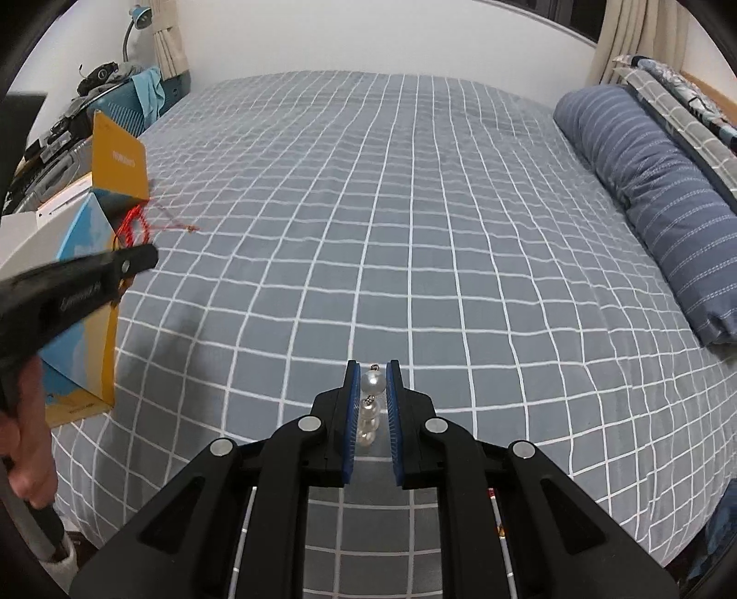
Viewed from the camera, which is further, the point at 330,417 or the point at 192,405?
the point at 192,405

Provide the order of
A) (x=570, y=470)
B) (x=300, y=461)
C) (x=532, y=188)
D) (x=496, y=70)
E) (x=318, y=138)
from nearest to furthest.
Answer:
(x=300, y=461), (x=570, y=470), (x=532, y=188), (x=318, y=138), (x=496, y=70)

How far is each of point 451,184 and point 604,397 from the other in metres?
0.377

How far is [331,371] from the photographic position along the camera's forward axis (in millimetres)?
217

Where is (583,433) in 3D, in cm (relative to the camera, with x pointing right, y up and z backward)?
(18.9, -12.2, -18.6)

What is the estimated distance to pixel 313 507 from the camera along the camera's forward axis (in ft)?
0.511

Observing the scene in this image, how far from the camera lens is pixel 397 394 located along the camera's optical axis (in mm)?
94

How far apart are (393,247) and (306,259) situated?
9.6 centimetres

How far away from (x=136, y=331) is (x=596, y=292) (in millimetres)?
543

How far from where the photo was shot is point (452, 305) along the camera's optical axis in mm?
264

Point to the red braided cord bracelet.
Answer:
(136, 228)

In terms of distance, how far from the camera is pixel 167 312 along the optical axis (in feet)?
0.776

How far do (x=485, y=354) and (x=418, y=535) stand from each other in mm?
160

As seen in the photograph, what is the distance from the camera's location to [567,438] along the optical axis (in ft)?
0.607

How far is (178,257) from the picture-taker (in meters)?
0.285

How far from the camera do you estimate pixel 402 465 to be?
6.5 centimetres

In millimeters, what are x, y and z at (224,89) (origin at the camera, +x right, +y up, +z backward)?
(-572, 797, -736)
